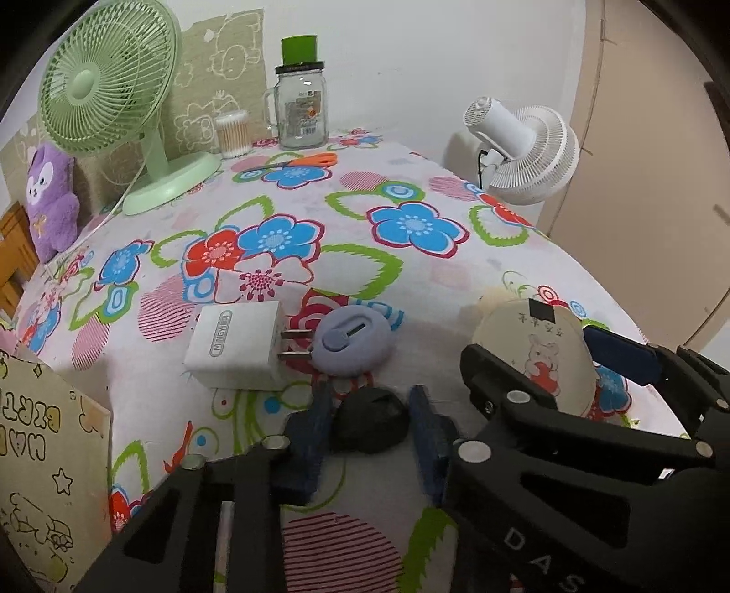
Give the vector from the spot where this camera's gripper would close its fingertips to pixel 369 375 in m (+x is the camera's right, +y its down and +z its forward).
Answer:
(0.001, -0.007, 0.005)

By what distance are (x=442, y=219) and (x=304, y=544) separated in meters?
0.246

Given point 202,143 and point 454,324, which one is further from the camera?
point 202,143

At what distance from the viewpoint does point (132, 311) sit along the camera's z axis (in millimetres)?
158

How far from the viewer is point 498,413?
0.071m

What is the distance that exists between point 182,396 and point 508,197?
697mm

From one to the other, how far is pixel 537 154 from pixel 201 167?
643 mm

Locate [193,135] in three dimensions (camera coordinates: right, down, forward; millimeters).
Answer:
(-312, -327, 348)

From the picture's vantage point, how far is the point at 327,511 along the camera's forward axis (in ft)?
0.311

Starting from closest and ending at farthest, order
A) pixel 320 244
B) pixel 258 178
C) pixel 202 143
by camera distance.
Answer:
pixel 320 244 < pixel 258 178 < pixel 202 143

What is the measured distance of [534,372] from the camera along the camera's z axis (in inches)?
4.32

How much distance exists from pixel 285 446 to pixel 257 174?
13.00 inches

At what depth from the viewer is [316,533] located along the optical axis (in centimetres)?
8.8

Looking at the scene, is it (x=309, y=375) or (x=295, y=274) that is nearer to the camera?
(x=309, y=375)

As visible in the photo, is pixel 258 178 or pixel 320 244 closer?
pixel 320 244

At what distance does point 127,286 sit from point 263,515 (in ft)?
0.768

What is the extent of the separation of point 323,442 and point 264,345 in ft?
0.168

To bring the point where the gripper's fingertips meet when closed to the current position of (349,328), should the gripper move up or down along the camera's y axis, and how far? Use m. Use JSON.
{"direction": "up", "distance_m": 0.030}

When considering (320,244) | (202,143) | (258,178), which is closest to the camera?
(320,244)

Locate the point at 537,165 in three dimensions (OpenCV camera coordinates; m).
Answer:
(0.366, -0.331, 0.458)

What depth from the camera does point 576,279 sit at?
0.187 meters

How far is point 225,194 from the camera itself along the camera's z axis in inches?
10.50

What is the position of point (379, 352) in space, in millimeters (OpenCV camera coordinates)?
(6, 16, 136)

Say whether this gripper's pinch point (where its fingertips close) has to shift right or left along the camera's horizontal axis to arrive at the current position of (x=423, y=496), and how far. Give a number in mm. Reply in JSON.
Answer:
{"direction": "right", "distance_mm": 24}

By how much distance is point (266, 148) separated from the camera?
1.225 feet

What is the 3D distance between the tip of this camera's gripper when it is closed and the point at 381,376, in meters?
0.011

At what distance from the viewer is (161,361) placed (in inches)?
5.29
